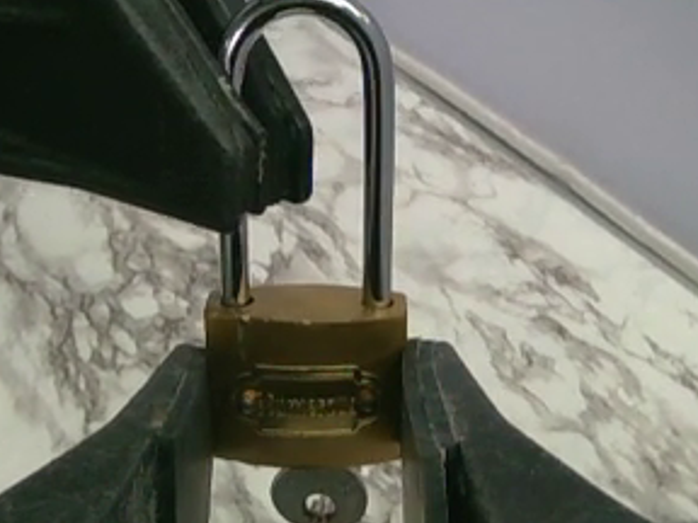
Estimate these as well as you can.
The range from the camera to the brass padlock @ (309, 374) is 140mm.
The range from the camera to pixel (214, 223) is 131mm.
The range from the camera to pixel (258, 156) is 128mm.
